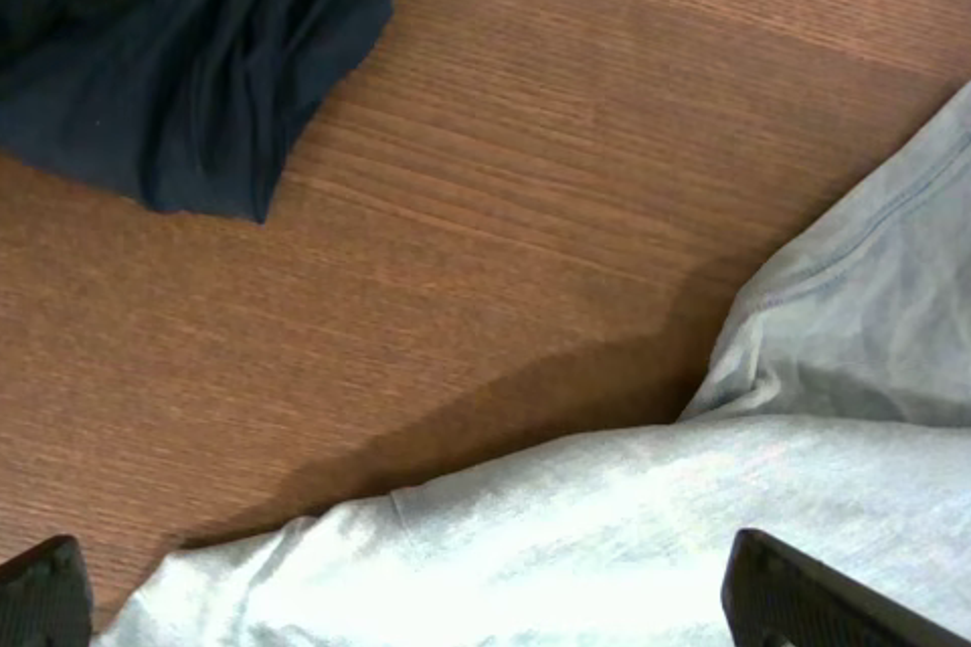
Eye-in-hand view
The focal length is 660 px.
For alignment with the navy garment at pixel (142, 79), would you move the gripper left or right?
Left.

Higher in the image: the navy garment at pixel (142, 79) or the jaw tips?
The navy garment at pixel (142, 79).

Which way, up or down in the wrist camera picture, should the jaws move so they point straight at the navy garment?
Up.

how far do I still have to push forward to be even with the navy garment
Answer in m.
0.138 meters.

